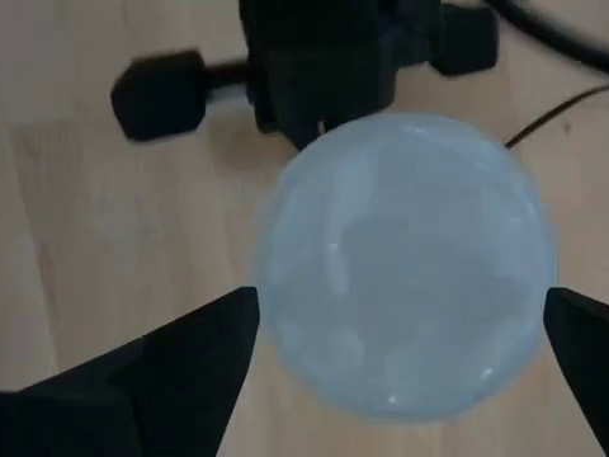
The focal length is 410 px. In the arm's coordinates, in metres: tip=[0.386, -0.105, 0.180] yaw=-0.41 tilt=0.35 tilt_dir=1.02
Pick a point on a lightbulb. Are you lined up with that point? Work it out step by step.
Lightbulb: at (406, 251)
Spot straight below the gripper: (390, 285)
Gap right in the image ≈ 0.005 m
Gap up in the image ≈ 0.011 m
Image right, in the arm's axes = (cos(yaw), sin(yaw)) = (cos(-0.41), sin(-0.41)) = (0.917, -0.399)
Image up, in the arm's axes = (-sin(yaw), cos(yaw)) = (0.399, 0.917)
Move = gap right · image right + gap up · image up = 0.005 · (0.917, -0.399) + 0.011 · (0.399, 0.917) = (0.009, 0.008) m
New position = tip + move = (0.386, -0.105) + (0.009, 0.008) = (0.395, -0.097) m
Length of the move = √(0.009² + 0.008²) = 0.012 m
Lined up (within 0.02 m)? 0.012 < 0.02, so yes
